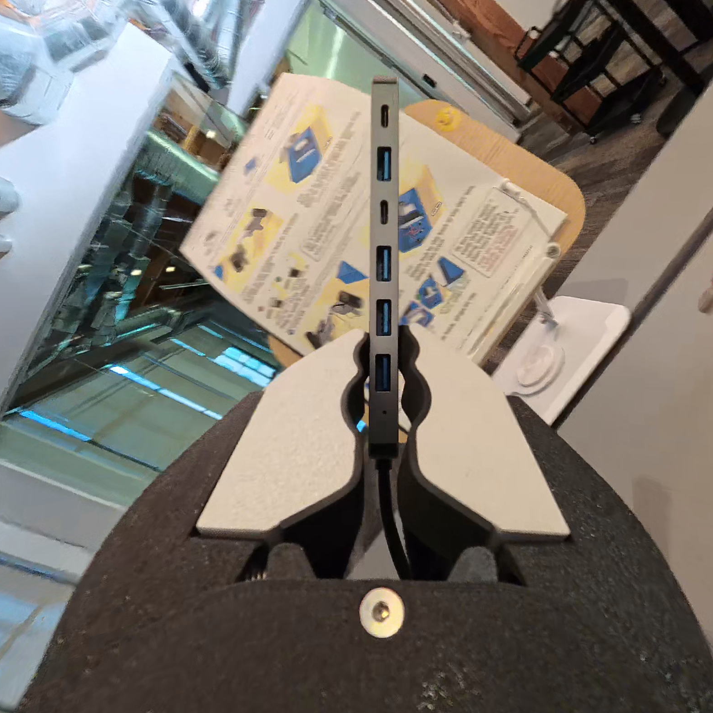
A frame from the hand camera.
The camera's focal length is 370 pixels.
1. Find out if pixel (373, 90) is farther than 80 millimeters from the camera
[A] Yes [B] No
[A] Yes
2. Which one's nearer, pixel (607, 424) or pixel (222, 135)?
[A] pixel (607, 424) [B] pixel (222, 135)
[A] pixel (607, 424)
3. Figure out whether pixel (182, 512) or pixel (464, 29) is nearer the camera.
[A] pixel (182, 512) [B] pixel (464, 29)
[A] pixel (182, 512)
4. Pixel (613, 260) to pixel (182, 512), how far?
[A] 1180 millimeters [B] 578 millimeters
[B] 578 millimeters
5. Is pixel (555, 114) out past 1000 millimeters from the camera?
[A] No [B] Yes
[B] Yes
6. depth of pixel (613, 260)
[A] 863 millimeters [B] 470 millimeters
[B] 470 millimeters
